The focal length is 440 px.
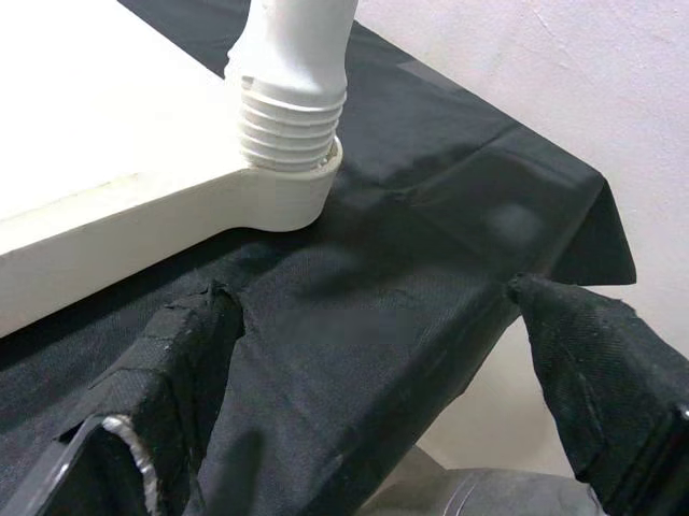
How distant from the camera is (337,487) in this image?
0.540 ft

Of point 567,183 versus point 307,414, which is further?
point 567,183

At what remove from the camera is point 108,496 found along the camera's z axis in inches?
2.39

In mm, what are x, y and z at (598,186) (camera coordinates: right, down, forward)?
(252, -70, 431)

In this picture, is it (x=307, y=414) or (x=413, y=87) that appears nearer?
(x=307, y=414)

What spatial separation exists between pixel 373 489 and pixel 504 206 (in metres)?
0.237

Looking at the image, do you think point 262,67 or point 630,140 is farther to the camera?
point 630,140

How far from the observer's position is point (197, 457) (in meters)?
0.078

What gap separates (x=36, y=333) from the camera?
0.166m

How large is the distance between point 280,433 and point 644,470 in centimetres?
12.9

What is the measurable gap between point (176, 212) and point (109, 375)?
0.127m

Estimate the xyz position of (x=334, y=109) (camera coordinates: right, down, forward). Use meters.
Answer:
(-0.005, -0.067, 0.198)

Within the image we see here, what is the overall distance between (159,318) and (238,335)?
2.3cm

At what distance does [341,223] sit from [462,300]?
0.084 meters

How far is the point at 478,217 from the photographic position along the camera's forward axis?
0.319 metres

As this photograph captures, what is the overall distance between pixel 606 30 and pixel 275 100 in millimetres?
392

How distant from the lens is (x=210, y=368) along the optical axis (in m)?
0.082

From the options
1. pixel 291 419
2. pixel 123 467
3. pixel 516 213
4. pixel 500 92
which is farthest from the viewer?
pixel 500 92

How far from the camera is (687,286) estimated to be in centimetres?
46.1

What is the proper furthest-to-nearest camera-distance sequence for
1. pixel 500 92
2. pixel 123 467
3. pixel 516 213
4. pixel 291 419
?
pixel 500 92, pixel 516 213, pixel 291 419, pixel 123 467

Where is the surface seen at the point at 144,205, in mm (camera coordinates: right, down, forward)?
(-77, -19, 168)

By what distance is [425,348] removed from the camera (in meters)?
0.218

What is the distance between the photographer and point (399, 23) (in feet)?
1.730
